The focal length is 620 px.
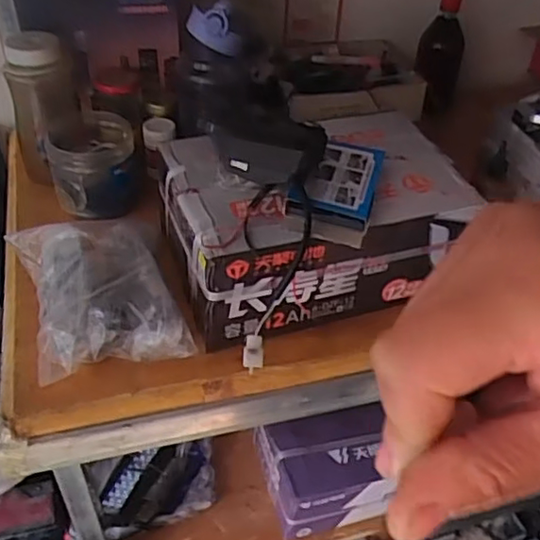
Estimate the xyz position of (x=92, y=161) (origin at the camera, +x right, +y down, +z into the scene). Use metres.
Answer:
(-0.208, -0.127, 0.724)

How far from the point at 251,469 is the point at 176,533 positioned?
172mm

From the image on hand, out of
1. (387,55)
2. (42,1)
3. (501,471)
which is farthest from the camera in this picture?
(387,55)

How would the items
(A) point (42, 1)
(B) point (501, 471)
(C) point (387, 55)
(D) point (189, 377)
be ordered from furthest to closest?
(C) point (387, 55) > (A) point (42, 1) > (D) point (189, 377) > (B) point (501, 471)

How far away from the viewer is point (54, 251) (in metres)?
0.649

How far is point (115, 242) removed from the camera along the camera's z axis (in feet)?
2.144

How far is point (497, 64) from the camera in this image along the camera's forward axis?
1118 mm

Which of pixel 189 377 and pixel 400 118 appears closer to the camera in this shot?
pixel 189 377

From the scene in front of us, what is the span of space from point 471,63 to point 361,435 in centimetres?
66.1

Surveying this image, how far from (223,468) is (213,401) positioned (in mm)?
495

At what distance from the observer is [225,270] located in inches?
22.24

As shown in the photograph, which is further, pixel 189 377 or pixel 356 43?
pixel 356 43

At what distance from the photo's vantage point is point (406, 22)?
1.161m

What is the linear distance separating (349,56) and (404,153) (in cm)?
39.2

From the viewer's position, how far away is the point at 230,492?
1056 mm

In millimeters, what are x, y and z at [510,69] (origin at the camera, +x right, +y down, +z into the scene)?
(442, -369, 1146)

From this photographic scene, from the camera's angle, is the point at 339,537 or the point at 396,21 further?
the point at 396,21

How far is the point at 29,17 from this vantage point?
0.767 m

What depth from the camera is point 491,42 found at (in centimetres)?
107.6

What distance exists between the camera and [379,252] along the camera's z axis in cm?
62.7

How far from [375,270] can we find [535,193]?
0.800ft

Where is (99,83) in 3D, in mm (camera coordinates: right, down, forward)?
(-222, -243, 806)

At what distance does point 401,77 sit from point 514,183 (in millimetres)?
364
